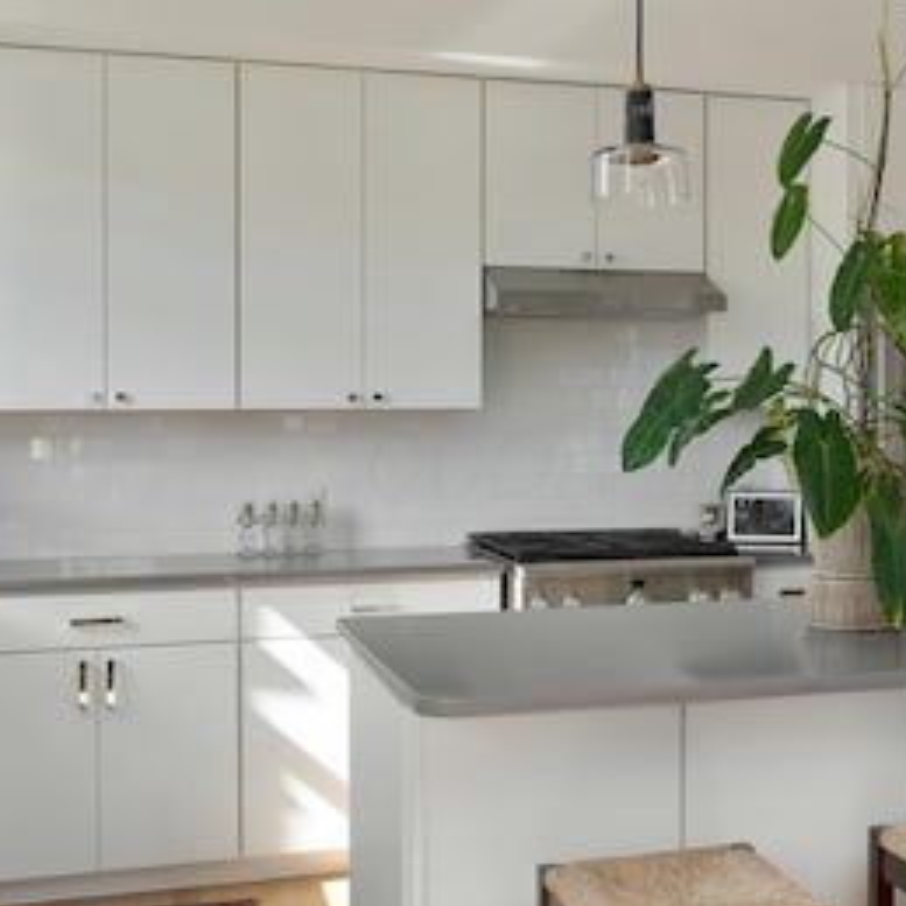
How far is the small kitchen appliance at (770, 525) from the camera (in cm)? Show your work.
Edges: (725, 521), (805, 521)
Physical size ≈ 27.7 cm
Apparent size = 805 - 725 = 80 px
Focal length ≈ 1360 px
Depth = focal length × physical size / apparent size = 1360 × 27.7 / 80 = 470.9 cm
